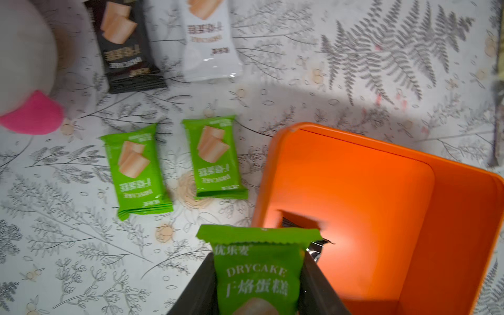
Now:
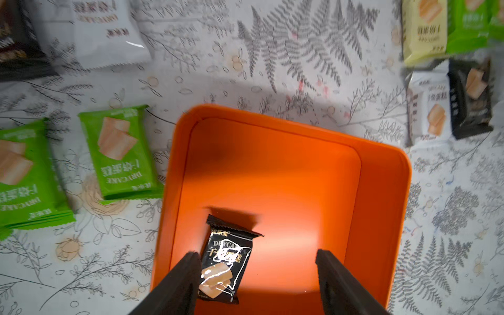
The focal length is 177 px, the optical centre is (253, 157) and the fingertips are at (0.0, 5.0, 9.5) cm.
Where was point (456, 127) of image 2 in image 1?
out of view
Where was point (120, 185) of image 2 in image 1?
[212, 185]
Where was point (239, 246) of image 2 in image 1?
[311, 250]
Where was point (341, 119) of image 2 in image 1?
[418, 134]
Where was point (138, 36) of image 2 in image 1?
[236, 53]
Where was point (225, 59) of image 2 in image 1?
[307, 73]
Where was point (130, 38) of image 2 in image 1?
[229, 55]
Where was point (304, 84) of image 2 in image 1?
[382, 98]
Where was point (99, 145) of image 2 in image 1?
[198, 149]
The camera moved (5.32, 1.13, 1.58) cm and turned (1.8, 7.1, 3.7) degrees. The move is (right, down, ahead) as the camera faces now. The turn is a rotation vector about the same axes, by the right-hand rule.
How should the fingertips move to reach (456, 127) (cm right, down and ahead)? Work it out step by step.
Same point in image 1: out of view, so can't triangulate
Depth by eye ≈ 20.1 cm
Right of the camera = (x - centre x) × depth / focal length = (456 - 253) × 20.1 / 177 = 23.1 cm
Down from the camera = (y - centre y) × depth / focal length = (127 - 157) × 20.1 / 177 = -3.4 cm
From the fingertips = (right, down, depth) - fingertips = (23.1, -3.4, 20.1) - (0.0, 5.0, 9.5) = (23.1, -8.4, 10.6) cm
Between the fingers? no
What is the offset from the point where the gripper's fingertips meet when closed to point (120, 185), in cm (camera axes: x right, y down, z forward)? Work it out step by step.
Same point in image 1: (212, 185)
Lens distortion: small
With the camera's turn undone = (212, 185) rotated by (-1.8, -7.1, -3.7) degrees = (190, 195)
Parallax in x = 190 - 120 = 70 px
Pixels from centre = 190 - 253 = -63 px
Depth = (focal length × move right - pixels from centre × move ahead) / parallax = (177 × 5.32 - (-63) × 1.58) / 70 = (941.64 - (-99.54)) / 70 = 1041.18 / 70 = 14.9 cm
Right of the camera ≈ -11.3 cm
Down from the camera ≈ 2.2 cm
From the fingertips = (right, down, depth) - fingertips = (-11.3, 2.2, 14.9) - (0.0, 5.0, 9.5) = (-11.3, -2.8, 5.4) cm
Between the fingers? no
